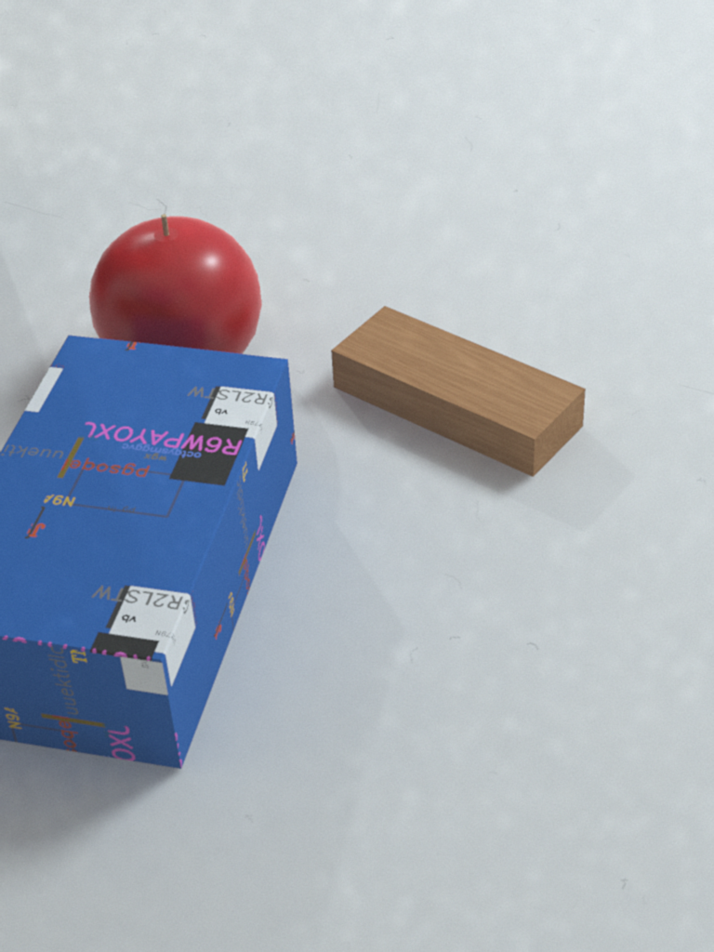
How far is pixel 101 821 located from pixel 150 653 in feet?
0.23

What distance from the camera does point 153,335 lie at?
744mm

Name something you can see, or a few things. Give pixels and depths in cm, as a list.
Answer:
- block (459, 390): 74.4 cm

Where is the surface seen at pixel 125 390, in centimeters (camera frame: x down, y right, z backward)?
(-3.6, -9.7, -69.2)

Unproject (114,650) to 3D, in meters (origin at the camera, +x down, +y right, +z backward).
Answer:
(0.062, -0.085, -0.584)

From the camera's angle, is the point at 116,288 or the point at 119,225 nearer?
the point at 116,288

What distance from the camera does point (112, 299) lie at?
29.44 inches

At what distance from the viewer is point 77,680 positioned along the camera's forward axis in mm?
597

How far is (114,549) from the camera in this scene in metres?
0.62

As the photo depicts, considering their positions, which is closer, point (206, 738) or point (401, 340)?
point (206, 738)

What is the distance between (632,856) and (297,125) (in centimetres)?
52.9

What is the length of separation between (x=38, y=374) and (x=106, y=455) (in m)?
0.16

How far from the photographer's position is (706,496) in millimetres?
718

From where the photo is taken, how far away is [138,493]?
25.36 inches

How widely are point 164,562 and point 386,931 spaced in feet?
0.51

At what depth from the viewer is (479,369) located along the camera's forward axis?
0.76 m

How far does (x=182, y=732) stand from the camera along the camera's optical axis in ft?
2.02
